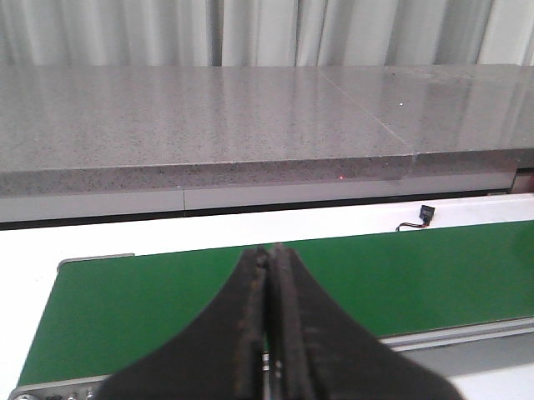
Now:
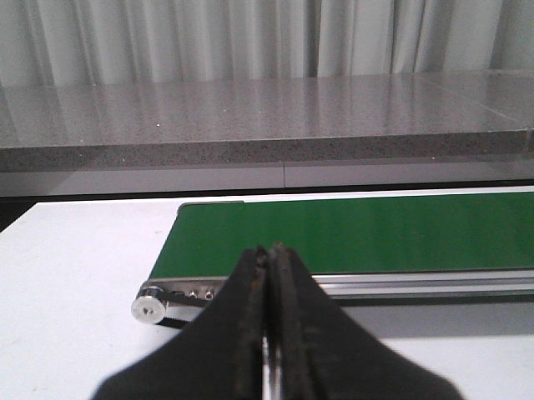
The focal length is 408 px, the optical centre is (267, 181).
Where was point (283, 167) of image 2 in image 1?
[182, 190]
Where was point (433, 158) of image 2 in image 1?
[330, 181]
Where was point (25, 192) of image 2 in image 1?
out of view
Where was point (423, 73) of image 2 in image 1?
[325, 68]
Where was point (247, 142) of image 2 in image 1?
[141, 168]
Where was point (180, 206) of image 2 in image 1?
[60, 263]
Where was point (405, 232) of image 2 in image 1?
hidden
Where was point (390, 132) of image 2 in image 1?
[291, 156]
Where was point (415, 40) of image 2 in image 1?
[318, 33]
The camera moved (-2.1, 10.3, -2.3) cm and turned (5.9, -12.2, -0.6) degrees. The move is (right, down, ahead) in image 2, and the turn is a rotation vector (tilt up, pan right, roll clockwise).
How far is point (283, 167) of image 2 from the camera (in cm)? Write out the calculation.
Same point in image 1: (182, 190)
Lens distortion: small
Corrected for the turn = (182, 190) rotated by (-5.9, 12.2, 0.6) degrees = (270, 231)
Disparity in y = 231 − 167 = 64 px
Pixels from centre = 231 − 181 = 50 px
Depth = (focal length × move down − pixels from centre × move ahead) / disparity = (408 × 10.3 − 50 × (-2.3)) / 64 = (4202.4 − (-115)) / 64 = 4317.4 / 64 = 67.5 cm
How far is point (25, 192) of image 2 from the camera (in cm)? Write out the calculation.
Same point in image 1: out of view, so can't triangulate
Depth by eye ≈ 68.8 cm
